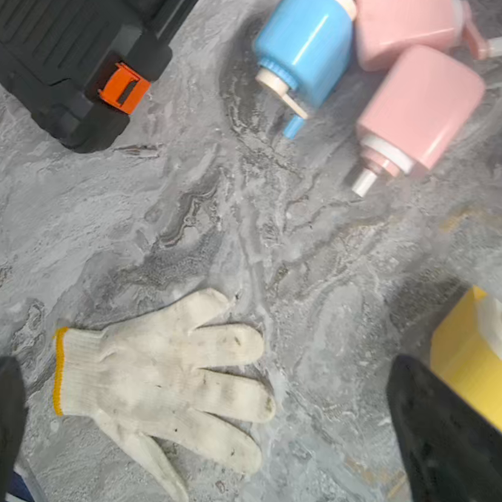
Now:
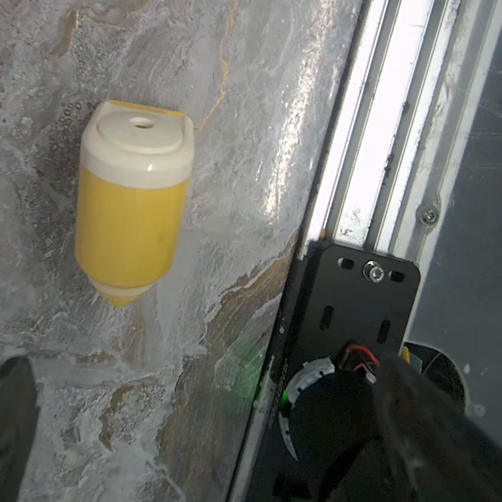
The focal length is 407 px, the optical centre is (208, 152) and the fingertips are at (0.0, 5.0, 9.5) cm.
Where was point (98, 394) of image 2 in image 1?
[348, 500]
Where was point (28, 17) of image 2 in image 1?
[429, 195]
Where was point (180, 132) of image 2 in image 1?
out of view
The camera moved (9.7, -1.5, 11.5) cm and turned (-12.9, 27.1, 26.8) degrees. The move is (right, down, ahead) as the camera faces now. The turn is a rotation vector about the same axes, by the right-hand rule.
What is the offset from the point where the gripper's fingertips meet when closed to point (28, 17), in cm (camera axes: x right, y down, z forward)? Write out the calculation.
Same point in image 1: (429, 195)
Lens distortion: small
Without the rotation = (429, 195) rotated by (12.9, -27.1, -26.8) degrees = (201, 53)
Shift in x = 201 − 28 = 173 px
Pixels from centre = 201 − 208 = -7 px
Depth = (focal length × move right − pixels from centre × move ahead) / shift = (407 × 9.7 − (-7) × 11.5) / 173 = (3947.9 − (-80.5)) / 173 = 4028.4 / 173 = 23.3 cm
Right of the camera ≈ -10.2 cm
Down from the camera ≈ -7.2 cm
From the fingertips = (right, down, depth) − fingertips = (-10.2, -7.2, 23.3) − (0.0, 5.0, 9.5) = (-10.2, -12.2, 13.8) cm
Would closing now pinch that exact spot? no
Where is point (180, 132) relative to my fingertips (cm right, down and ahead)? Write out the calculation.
Same point in image 1: out of view, so can't triangulate
Depth ≈ 17.3 cm
Right of the camera = (x − centre x) × depth / focal length = (180 − 208) × 17.3 / 407 = -1.2 cm
Down from the camera = (y − centre y) × depth / focal length = (132 − 152) × 17.3 / 407 = -0.9 cm
From the fingertips = (right, down, depth) − fingertips = (-1.2, -0.9, 17.3) − (0.0, 5.0, 9.5) = (-1.2, -5.9, 7.8) cm
Would closing now pinch that exact spot? no
